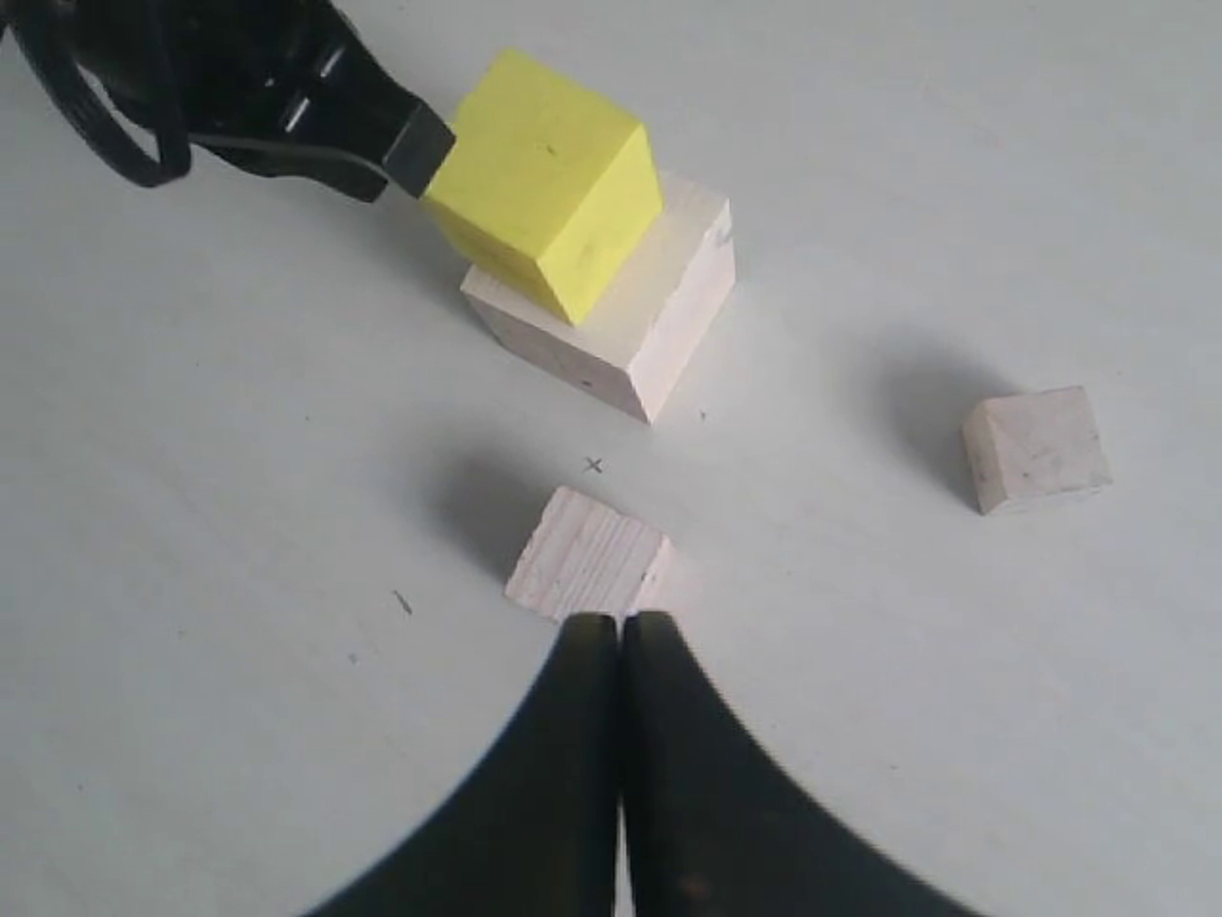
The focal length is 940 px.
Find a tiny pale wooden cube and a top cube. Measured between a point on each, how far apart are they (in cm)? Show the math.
Tiny pale wooden cube: at (1033, 444), depth ≈ 36.1 cm
Top cube: at (545, 191), depth ≈ 30.8 cm
Difference in the image plane ≈ 20.1 cm
Depth difference = 36.1 − 30.8 = 5.3 cm
Total distance = √(difference in the image plane² + depth difference²) = √(20.1² + 5.3²) = 20.8 cm
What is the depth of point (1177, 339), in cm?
40.2
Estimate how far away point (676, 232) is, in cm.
36.1
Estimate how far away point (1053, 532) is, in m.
0.390
